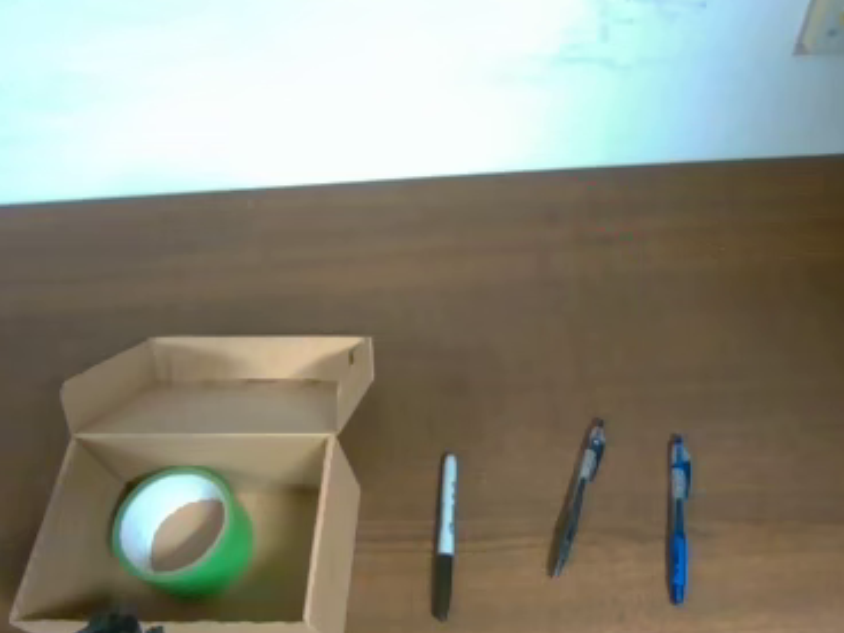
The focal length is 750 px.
please estimate depth for the box
A. 36.7 inches B. 57.3 inches C. 23.5 inches D. 15.0 inches
Answer: C
How wide do my fingers need to spread to hold the green roll?
A. 5.6 inches B. 3.8 inches C. 2.6 inches
Answer: B
